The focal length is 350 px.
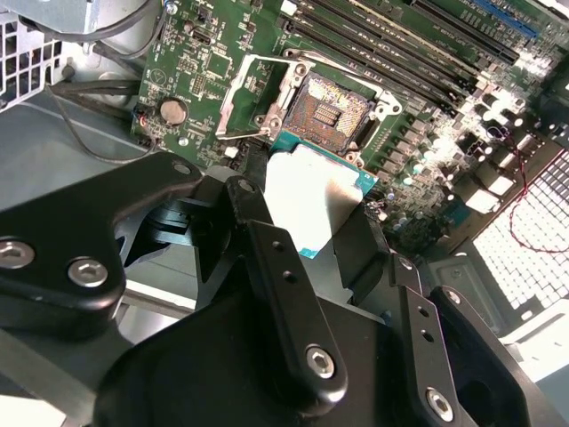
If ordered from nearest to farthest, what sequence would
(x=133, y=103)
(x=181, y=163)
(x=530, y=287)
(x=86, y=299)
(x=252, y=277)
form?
(x=86, y=299), (x=252, y=277), (x=181, y=163), (x=530, y=287), (x=133, y=103)

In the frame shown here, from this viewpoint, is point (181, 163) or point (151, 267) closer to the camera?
point (181, 163)

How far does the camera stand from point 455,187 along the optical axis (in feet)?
1.033

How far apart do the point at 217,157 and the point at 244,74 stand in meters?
0.077

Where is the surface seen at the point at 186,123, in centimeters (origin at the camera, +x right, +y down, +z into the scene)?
(-8.1, -7.4, 29.2)

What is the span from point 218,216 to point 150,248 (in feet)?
0.074

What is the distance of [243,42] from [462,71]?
0.164m

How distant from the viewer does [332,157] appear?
13.9 centimetres

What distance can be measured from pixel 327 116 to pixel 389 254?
186mm

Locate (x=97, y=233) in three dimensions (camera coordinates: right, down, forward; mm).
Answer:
(-37, 4, 71)

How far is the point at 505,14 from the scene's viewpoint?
23.6 centimetres

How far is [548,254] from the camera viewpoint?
244 millimetres

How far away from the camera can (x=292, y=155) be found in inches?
5.21

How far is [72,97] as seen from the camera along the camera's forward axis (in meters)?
0.291

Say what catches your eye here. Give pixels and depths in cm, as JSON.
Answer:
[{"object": "cpu cover", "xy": [229, 99], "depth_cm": 27.9}]

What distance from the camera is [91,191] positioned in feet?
0.264

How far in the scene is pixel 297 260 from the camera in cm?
8.7

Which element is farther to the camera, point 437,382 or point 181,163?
point 181,163
